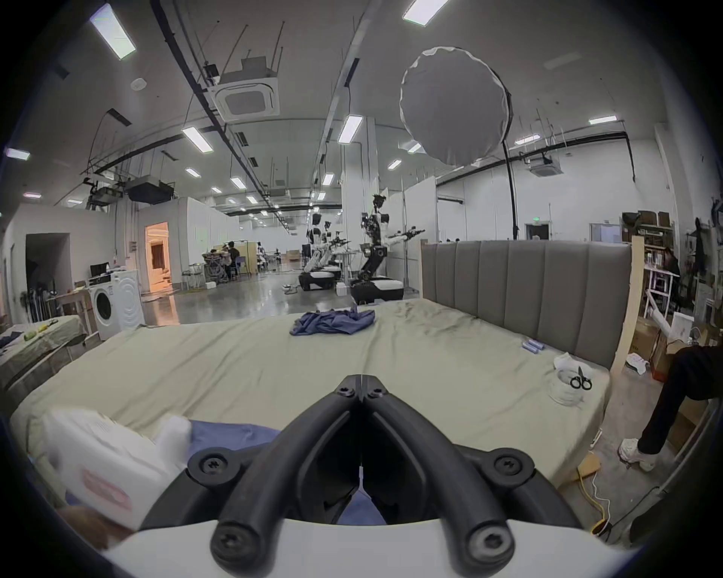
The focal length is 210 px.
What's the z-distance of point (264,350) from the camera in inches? 26.9 inches
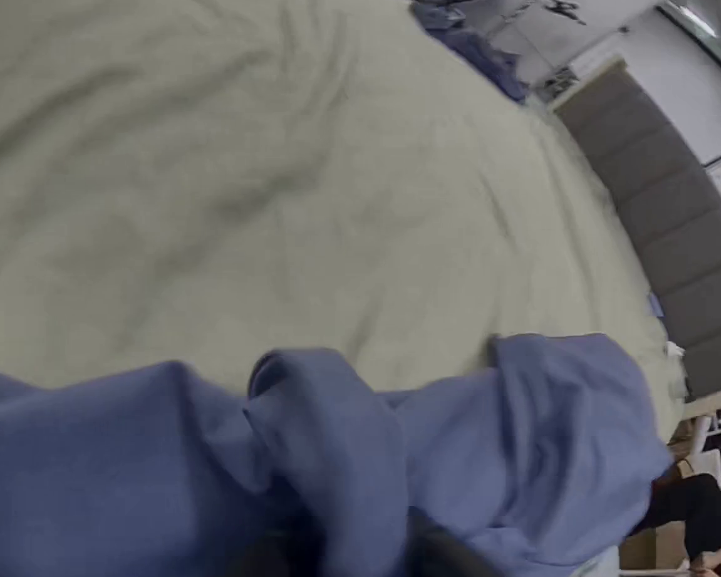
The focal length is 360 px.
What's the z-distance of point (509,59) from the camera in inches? 27.2 inches
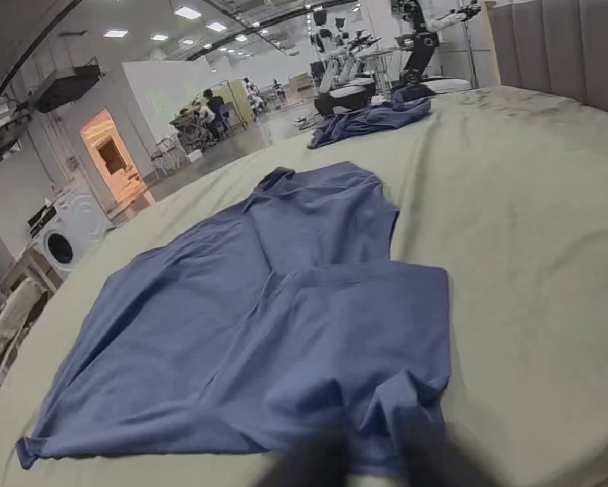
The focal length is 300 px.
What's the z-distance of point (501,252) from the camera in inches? 9.3 inches
